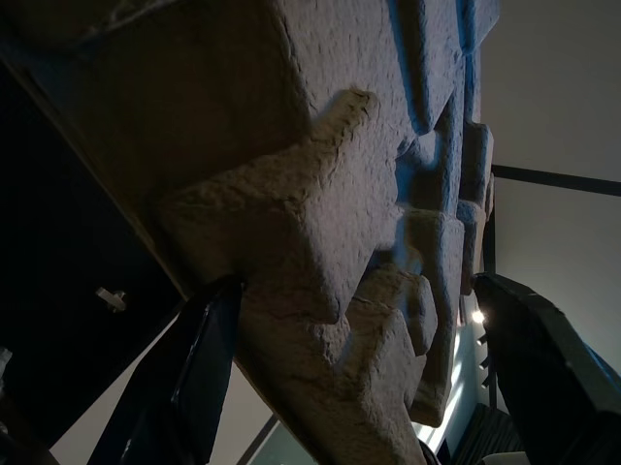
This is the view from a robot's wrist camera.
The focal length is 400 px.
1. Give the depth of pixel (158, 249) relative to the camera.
10.3 cm
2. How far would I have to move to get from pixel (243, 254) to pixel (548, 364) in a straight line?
6.7 cm
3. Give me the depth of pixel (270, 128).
8.3 cm
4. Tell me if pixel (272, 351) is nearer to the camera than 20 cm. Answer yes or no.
yes
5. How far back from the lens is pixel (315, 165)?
7.9 cm
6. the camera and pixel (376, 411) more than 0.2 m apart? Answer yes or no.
no
